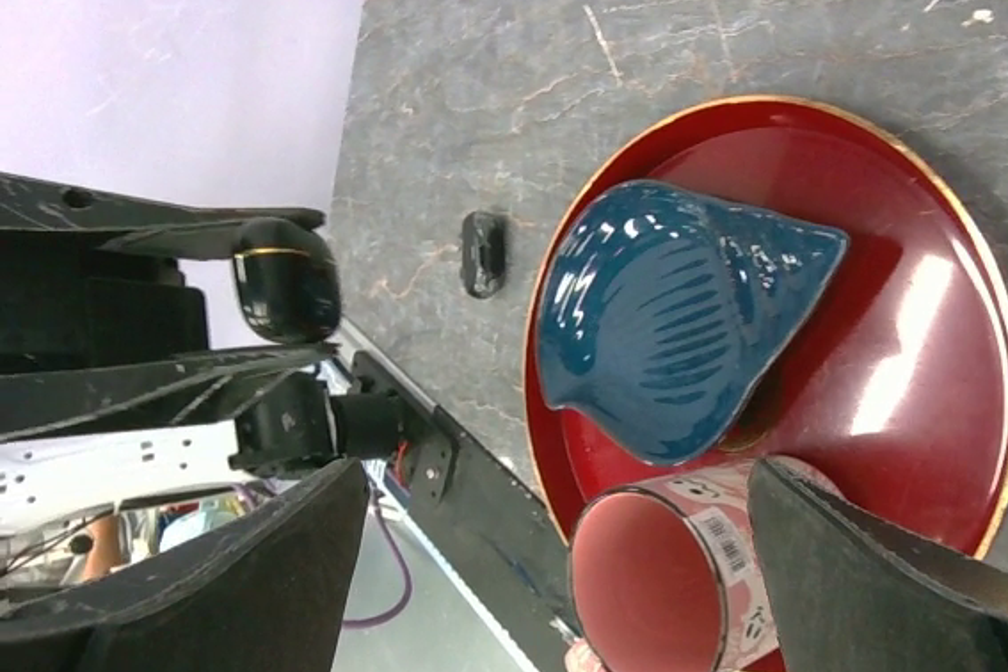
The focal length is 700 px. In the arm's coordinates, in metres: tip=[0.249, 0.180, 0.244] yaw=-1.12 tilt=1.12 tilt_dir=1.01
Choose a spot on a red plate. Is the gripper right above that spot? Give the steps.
Red plate: pixel (895, 392)
Going straight down, the gripper lands at: (946, 423)
Error right in the picture ≈ -0.022 m
Error up in the picture ≈ 0.014 m
Picture right, in the arm's axes = (cos(yaw), sin(yaw)) = (cos(-1.12), sin(-1.12)) = (0.436, -0.900)
Picture up, in the arm's axes = (-sin(yaw), cos(yaw)) = (0.900, 0.436)
Move = error right * picture right + error up * picture up = -0.022 * (0.436, -0.900) + 0.014 * (0.900, 0.436) = (0.003, 0.026) m
Goal = tip + move = (0.249, 0.180) + (0.003, 0.026) = (0.252, 0.206) m
Distance to move = sqrt(0.003^2 + 0.026^2) = 0.026 m
Lined up (within 0.02 m)? 0.026 >= 0.02, so no
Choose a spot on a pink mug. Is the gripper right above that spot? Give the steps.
Pink mug: pixel (665, 578)
Going straight down, the gripper lands at: (946, 423)
Error right in the picture ≈ -0.062 m
Error up in the picture ≈ -0.058 m
Picture right, in the arm's axes = (cos(yaw), sin(yaw)) = (cos(-1.12), sin(-1.12)) = (0.436, -0.900)
Picture up, in the arm's axes = (-sin(yaw), cos(yaw)) = (0.900, 0.436)
Move = error right * picture right + error up * picture up = -0.062 * (0.436, -0.900) + (-0.058) * (0.900, 0.436) = (-0.079, 0.031) m
Goal = tip + move = (0.249, 0.180) + (-0.079, 0.031) = (0.170, 0.211) m
Distance to move = sqrt((-0.079)^2 + 0.031^2) = 0.085 m
Lined up (within 0.02 m)? 0.085 >= 0.02, so no
